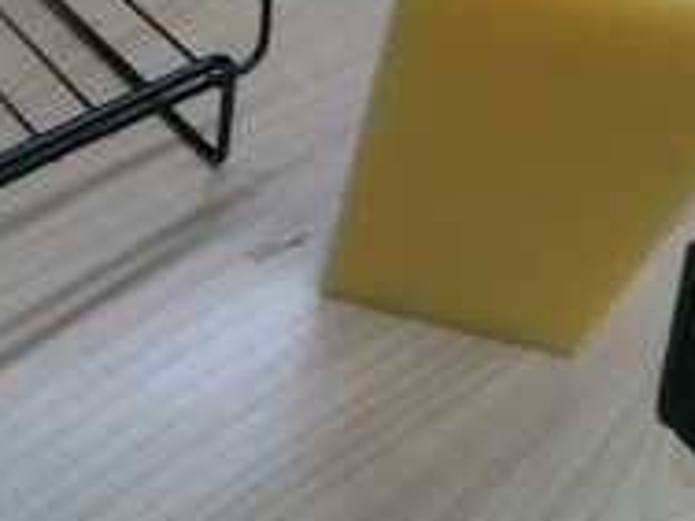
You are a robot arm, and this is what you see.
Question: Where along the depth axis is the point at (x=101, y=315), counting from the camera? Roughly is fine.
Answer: 204 mm

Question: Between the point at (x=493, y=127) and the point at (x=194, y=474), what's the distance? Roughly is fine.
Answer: 102 mm

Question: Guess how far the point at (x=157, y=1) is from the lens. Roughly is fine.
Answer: 283 mm

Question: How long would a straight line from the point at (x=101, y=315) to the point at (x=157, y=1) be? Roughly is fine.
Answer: 135 mm

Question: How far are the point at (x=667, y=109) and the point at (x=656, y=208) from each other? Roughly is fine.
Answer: 27 mm

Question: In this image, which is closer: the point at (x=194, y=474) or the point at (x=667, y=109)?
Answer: the point at (x=667, y=109)

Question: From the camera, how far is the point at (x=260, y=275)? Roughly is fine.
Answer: 222 mm

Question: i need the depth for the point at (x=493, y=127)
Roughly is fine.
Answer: 168 mm

